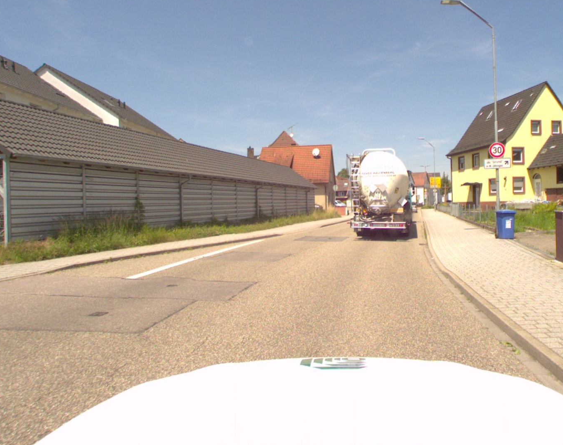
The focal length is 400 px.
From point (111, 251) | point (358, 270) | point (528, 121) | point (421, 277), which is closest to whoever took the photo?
point (421, 277)

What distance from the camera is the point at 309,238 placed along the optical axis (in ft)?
59.3

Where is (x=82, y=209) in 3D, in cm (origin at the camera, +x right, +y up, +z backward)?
(-635, 43, -1391)

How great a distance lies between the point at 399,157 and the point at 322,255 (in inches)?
246

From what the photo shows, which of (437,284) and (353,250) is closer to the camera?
(437,284)

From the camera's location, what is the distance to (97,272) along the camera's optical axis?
990 centimetres

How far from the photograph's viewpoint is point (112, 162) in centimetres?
1483

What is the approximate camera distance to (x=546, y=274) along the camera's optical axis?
7227 millimetres

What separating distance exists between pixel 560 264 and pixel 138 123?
37254 millimetres

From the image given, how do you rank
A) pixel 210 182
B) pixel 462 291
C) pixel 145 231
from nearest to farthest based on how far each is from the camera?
pixel 462 291, pixel 145 231, pixel 210 182

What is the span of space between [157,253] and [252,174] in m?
14.8

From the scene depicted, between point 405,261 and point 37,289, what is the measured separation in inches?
331

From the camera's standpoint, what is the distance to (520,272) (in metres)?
7.69

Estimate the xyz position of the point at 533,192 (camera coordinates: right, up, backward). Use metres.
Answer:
(24.26, 2.79, -36.02)

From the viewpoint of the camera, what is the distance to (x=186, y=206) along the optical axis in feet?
63.4

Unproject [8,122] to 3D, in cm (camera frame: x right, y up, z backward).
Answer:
(-822, 304, -1322)

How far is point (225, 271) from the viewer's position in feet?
31.8

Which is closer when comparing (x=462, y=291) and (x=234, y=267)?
(x=462, y=291)

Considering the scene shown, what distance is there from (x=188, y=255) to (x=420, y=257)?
6.95 m

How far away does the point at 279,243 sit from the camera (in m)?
16.2

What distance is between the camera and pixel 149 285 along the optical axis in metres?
8.19

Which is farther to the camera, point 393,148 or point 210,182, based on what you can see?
point 210,182

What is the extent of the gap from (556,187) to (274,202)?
25.3 meters
